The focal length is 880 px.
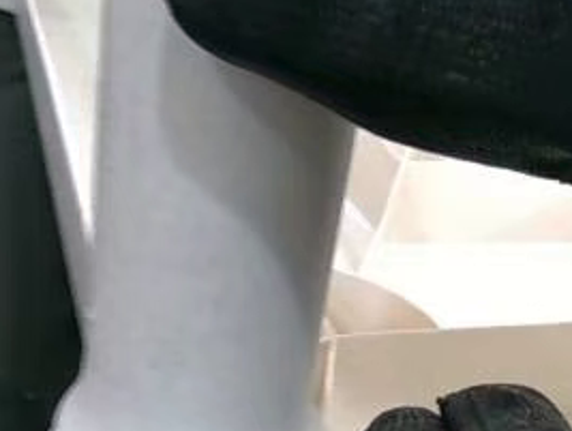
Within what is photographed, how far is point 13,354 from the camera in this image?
0.26 metres

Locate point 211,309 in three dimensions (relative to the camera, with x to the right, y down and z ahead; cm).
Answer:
(-1.0, 1.3, 12.0)

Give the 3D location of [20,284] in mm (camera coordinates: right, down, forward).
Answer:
(-84, 23, 287)

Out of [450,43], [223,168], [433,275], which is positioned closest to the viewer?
[450,43]

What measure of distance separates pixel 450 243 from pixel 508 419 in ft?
0.97

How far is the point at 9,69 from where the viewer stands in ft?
1.46

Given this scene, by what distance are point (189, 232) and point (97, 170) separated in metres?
0.02

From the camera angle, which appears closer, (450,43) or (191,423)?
(450,43)

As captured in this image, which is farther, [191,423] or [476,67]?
[191,423]

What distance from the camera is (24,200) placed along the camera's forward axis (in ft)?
1.10

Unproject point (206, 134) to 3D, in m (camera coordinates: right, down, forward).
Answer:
(-0.009, -0.009, 0.108)

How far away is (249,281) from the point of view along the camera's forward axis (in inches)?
4.69

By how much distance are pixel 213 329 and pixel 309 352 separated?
1.9cm

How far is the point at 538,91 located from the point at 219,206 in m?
0.04

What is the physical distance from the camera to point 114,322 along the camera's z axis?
0.421 ft

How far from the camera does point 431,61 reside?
0.09 m

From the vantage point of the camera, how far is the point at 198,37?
9.4cm

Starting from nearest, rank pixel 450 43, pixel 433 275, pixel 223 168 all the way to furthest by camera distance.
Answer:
pixel 450 43
pixel 223 168
pixel 433 275

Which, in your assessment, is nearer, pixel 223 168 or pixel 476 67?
pixel 476 67

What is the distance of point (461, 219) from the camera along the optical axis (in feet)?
1.20

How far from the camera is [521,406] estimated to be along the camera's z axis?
77 millimetres

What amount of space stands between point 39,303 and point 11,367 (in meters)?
0.03
